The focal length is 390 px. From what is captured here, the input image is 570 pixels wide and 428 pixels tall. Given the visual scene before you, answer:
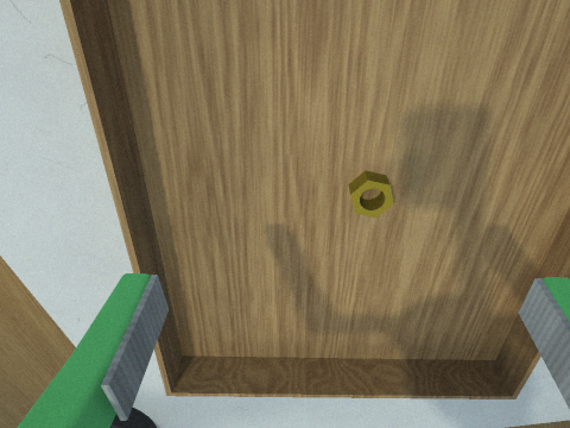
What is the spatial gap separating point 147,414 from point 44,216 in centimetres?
19.0

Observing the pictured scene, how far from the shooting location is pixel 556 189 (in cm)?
19.1

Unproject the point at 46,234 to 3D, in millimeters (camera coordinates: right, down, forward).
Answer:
(-129, 11, 223)

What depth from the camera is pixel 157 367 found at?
0.287m

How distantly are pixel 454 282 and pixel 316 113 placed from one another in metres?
0.133

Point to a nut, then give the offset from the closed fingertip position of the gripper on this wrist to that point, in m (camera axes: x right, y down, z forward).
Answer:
(373, 203), offset (0.028, -0.028, 0.084)

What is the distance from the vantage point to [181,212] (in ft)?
0.681

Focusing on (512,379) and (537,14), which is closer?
(537,14)

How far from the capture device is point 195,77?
169 millimetres

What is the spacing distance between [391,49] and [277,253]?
0.119 m

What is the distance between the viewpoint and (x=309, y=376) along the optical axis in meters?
0.259

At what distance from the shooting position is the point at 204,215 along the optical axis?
0.683 ft

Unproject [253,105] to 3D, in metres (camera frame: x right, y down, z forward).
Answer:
(-0.014, -0.048, 0.174)

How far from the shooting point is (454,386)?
251mm

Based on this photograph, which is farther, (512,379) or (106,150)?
(512,379)

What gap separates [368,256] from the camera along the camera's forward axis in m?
0.219

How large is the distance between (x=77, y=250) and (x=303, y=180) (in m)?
0.135

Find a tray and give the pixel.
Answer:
(401, 98)
